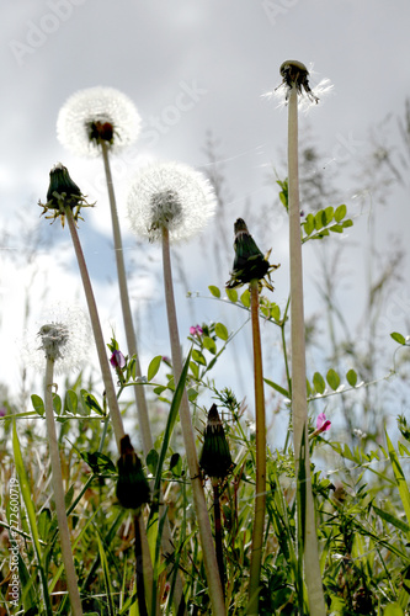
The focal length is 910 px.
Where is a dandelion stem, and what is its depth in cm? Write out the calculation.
Pixel: (127, 307)
Edge pixels: (102, 139), (147, 455)
Size in the image = √((147 - 102)² + (455 - 139)²) = 319 px
True size ≈ 16.8 cm
Depth = focal length · true size / size in the image = 910 · 16.8 / 319 = 47.9 cm
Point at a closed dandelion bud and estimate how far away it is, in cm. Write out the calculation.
Pixel: (216, 449)
Edge pixels: (213, 404), (217, 478)
Size in the image = √((217 - 213)² + (478 - 404)²) = 74 px
True size ≈ 3.1 cm
Depth = focal length · true size / size in the image = 910 · 3.1 / 74 = 38.1 cm
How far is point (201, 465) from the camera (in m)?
0.389
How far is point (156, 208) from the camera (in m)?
0.453
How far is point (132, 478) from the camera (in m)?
0.351
